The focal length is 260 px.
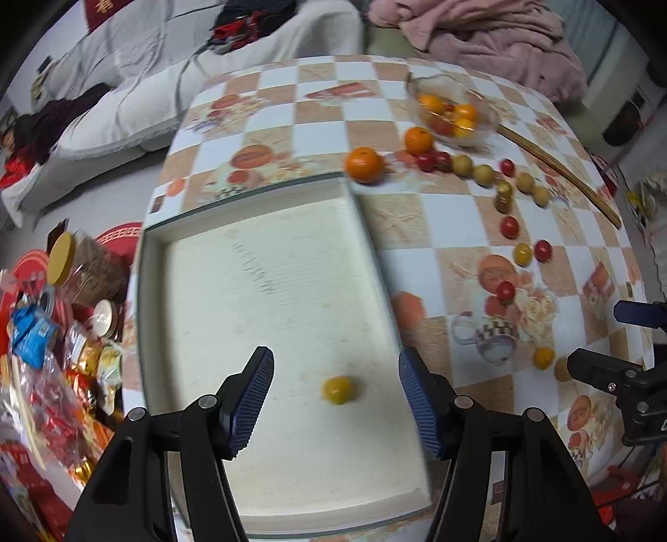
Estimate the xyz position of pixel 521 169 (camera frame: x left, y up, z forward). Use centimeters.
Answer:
(-25.7, 16.0, 26.2)

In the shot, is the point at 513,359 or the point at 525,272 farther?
the point at 525,272

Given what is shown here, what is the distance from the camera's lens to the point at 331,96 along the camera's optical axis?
30.4 cm

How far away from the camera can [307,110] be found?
0.961ft

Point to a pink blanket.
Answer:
(492, 37)

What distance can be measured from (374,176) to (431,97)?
167 millimetres

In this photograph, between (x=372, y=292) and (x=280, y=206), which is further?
(x=280, y=206)

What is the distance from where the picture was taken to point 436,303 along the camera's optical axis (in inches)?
8.29

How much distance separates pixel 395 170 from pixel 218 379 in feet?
0.884

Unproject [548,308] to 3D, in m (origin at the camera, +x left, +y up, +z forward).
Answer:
(-0.226, -0.025, 0.204)

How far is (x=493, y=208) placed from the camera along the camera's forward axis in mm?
240

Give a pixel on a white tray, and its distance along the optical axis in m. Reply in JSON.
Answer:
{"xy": [259, 267], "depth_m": 0.220}

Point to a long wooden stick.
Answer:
(562, 171)

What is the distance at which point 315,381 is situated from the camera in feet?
0.623

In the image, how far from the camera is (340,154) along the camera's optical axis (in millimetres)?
264

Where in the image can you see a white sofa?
[124, 91]

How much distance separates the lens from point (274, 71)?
328 millimetres

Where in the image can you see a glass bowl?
(454, 111)

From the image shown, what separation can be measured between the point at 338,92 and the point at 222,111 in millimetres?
182

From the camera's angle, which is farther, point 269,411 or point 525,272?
point 525,272

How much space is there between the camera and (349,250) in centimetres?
22.4

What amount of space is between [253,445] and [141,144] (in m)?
1.237
